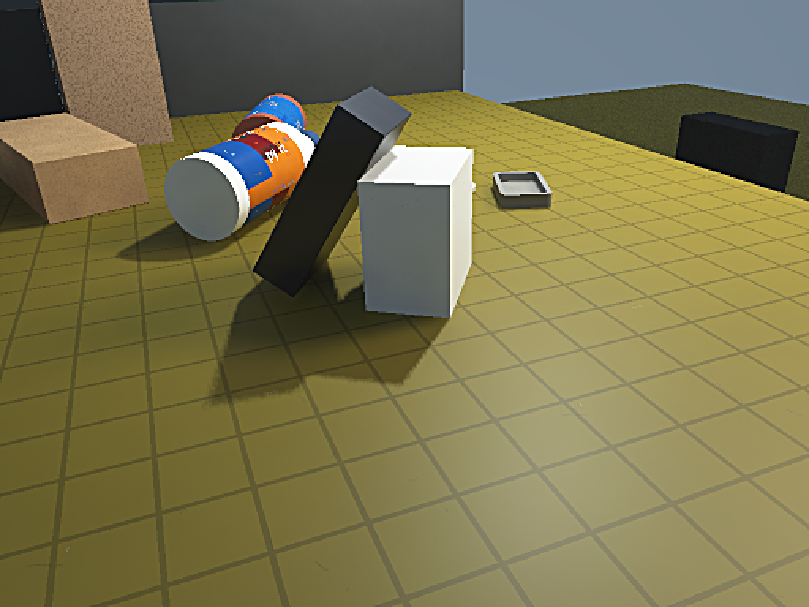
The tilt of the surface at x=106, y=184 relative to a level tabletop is 90 deg.
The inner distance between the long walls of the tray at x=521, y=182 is 36 millimeters.
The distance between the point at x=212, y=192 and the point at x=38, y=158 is 179 millimeters.
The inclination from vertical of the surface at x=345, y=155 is 0 deg.
